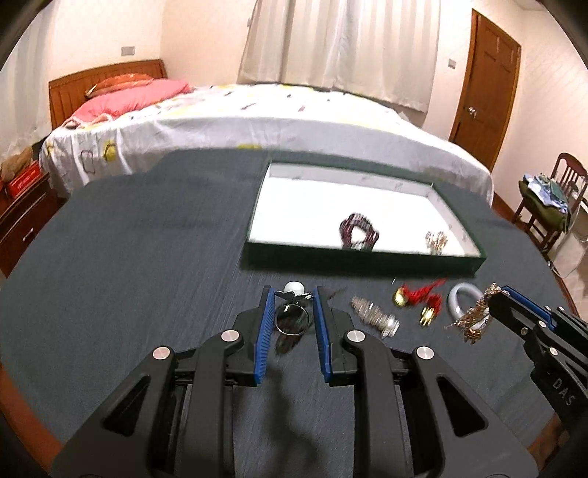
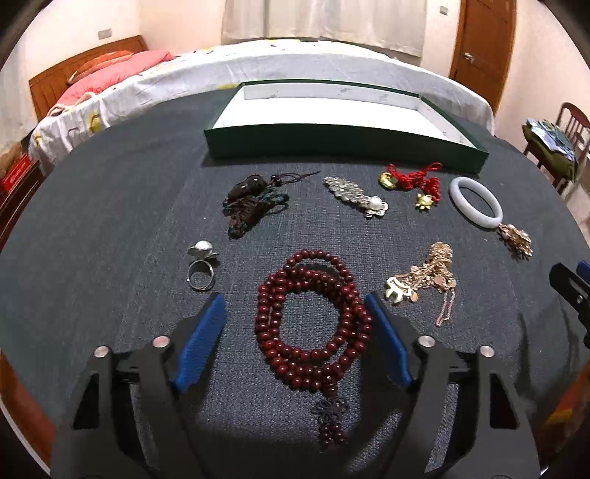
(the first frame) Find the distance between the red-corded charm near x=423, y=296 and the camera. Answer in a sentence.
The camera sees the red-corded charm near x=423, y=296 at a depth of 21.6 cm.
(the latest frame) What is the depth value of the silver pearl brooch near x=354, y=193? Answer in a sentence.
Looking through the camera, the silver pearl brooch near x=354, y=193 is about 16.8 cm away.
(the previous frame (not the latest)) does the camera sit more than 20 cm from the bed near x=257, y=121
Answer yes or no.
Yes.
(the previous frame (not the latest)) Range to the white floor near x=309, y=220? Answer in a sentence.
Along the camera's viewing axis, the white floor near x=309, y=220 is 30.9 cm out.
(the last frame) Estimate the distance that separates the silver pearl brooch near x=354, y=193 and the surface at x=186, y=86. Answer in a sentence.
The Euclidean distance from the silver pearl brooch near x=354, y=193 to the surface at x=186, y=86 measures 61.1 cm.
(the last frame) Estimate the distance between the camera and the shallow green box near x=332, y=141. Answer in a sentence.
The shallow green box near x=332, y=141 lies at roughly 19.7 cm from the camera.
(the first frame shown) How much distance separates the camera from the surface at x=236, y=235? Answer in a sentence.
The surface at x=236, y=235 has a depth from the camera of 27.3 cm.
